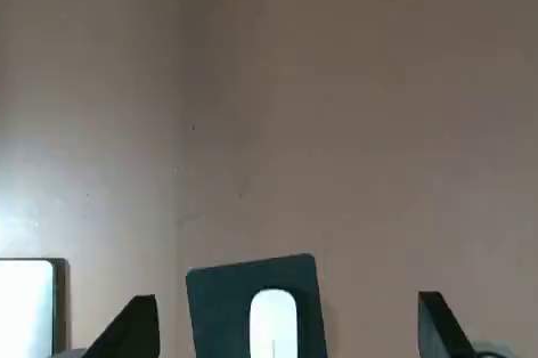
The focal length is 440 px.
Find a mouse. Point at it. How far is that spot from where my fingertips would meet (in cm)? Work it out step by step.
Where the fingertips would meet: at (291, 295), depth ≈ 15.6 cm
Mouse: at (275, 332), depth ≈ 51.6 cm
Forward = object depth - fingertip depth = 51.6 - 15.6 = 36.0 cm
Right of the fingertips ≈ -3.9 cm
Down from the fingertips ≈ 17.0 cm
Straight-line distance = √(forward² + right² + down²) = √(36.0² + (-3.9)² + 17.0²) = 40.0 cm
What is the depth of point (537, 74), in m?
0.577
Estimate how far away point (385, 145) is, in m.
0.567
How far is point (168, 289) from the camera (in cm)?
55.4
